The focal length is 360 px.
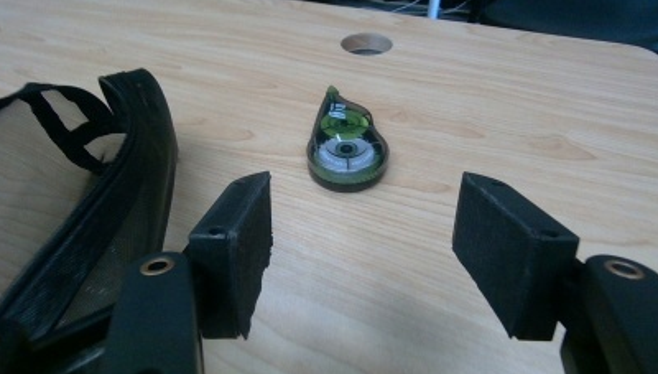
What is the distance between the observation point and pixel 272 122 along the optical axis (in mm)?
257

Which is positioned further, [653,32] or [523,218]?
[653,32]

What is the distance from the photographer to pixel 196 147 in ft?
0.789

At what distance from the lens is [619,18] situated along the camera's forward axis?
2.664 feet

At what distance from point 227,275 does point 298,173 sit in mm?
151

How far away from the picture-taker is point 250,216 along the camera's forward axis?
0.270 ft

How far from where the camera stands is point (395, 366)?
0.142m

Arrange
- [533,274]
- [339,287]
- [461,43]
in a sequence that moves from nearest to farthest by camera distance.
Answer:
[533,274] < [339,287] < [461,43]

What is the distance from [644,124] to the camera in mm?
246

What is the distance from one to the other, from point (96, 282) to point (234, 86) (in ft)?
0.782

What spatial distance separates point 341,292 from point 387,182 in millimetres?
76

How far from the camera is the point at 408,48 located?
335mm

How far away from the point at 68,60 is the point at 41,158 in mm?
155

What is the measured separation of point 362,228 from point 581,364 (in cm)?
12.9

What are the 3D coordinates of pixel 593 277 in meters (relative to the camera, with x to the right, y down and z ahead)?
(0.048, 0.016, 0.064)

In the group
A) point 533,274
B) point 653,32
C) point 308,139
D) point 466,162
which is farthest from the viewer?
point 653,32

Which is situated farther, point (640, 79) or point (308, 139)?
point (640, 79)

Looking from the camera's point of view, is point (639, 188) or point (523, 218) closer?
point (523, 218)

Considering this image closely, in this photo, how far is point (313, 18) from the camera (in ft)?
1.289

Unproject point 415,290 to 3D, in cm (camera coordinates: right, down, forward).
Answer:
(4.0, 4.7, 16.4)

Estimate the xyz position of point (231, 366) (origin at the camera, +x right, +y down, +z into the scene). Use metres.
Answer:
(-0.039, 0.072, 0.143)

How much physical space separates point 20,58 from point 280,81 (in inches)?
10.39

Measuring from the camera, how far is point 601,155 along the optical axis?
22.4cm
